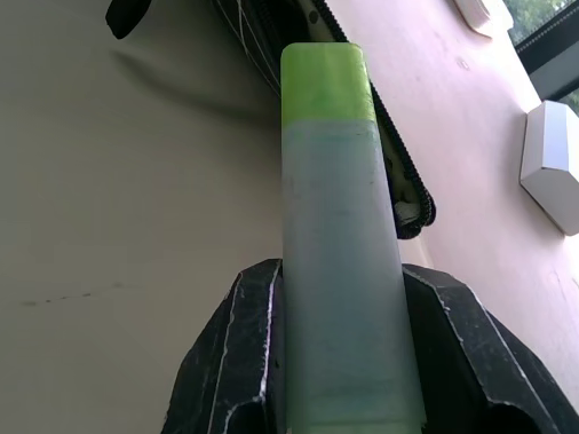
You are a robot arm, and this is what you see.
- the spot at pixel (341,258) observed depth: 3.4 inches.
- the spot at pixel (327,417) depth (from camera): 2.8 inches.
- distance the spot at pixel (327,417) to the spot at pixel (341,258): 1.1 inches.
